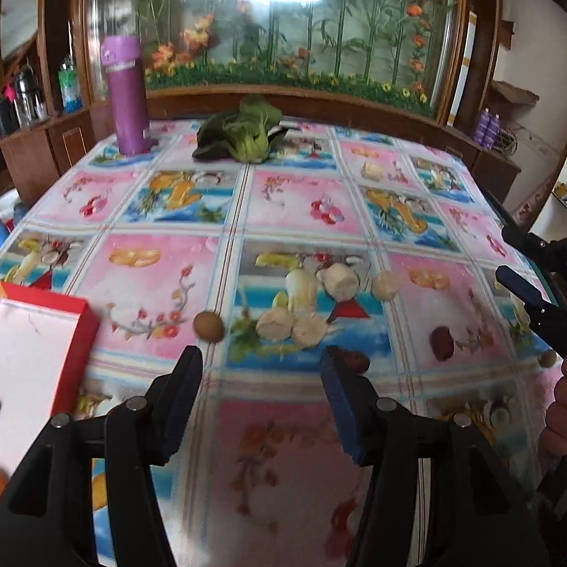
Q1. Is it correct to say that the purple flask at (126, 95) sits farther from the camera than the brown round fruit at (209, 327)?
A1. Yes.

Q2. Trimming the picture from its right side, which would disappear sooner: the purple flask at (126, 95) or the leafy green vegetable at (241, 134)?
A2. The leafy green vegetable.

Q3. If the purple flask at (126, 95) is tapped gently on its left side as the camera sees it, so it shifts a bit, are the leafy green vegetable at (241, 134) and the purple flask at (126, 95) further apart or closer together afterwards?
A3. Closer together.

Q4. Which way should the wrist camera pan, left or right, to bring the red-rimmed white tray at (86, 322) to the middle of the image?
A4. Left.

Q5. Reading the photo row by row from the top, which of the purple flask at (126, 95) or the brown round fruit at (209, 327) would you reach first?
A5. The purple flask.

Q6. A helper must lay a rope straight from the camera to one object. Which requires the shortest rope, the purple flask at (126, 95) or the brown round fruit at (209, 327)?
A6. The brown round fruit.

